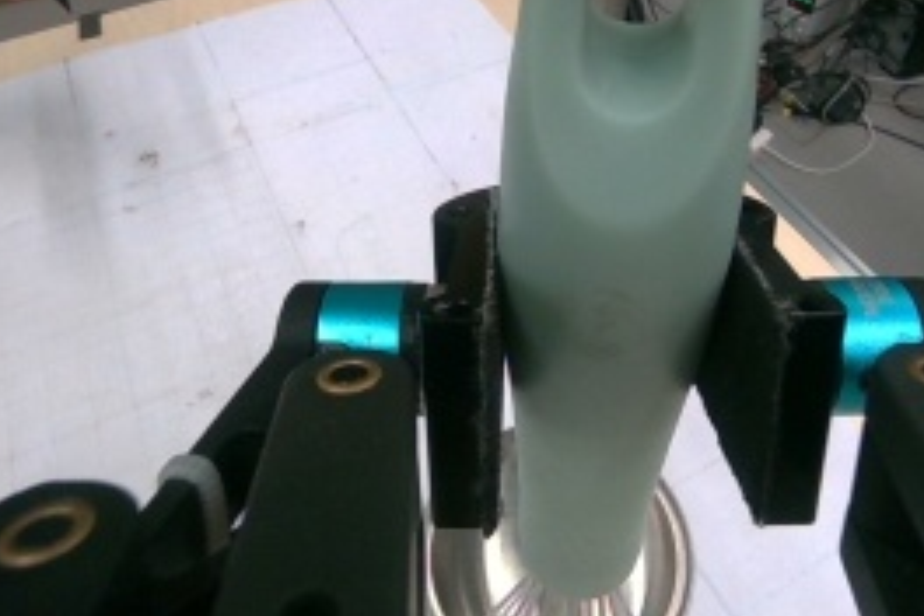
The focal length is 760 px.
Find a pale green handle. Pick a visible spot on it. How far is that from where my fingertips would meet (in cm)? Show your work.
Where the fingertips would meet: at (577, 267), depth: about 11.2 cm
Pale green handle: at (628, 92), depth: about 7.2 cm
Ahead = object depth - fingertip depth = 7.2 - 11.2 = -4.0 cm
Right of the fingertips: about 0.2 cm
Down from the fingertips: about -1.9 cm
Straight-line distance = sqrt(ahead^2 + right^2 + down^2) = sqrt((-4.0)^2 + 0.2^2 + (-1.9)^2) = 4.4 cm
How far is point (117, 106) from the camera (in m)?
0.665
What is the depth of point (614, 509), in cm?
12.2
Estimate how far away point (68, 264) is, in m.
0.546
